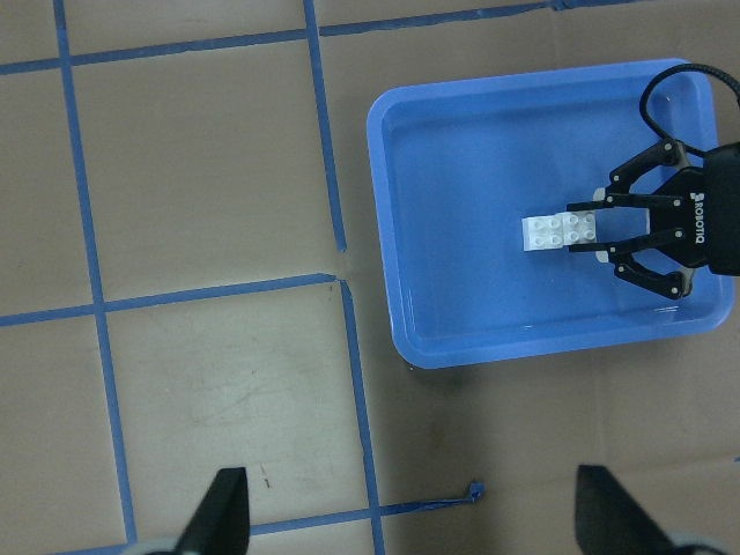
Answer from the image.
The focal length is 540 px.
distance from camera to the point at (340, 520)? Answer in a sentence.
The camera is 53.4 centimeters from the point at (340, 520).
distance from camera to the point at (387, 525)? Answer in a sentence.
The camera is 53.6 centimeters from the point at (387, 525).
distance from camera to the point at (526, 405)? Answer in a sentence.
The camera is 54.0 centimeters from the point at (526, 405).
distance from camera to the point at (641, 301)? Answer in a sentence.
The camera is 54.2 centimeters from the point at (641, 301).
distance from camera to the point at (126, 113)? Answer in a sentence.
The camera is 52.2 centimeters from the point at (126, 113).
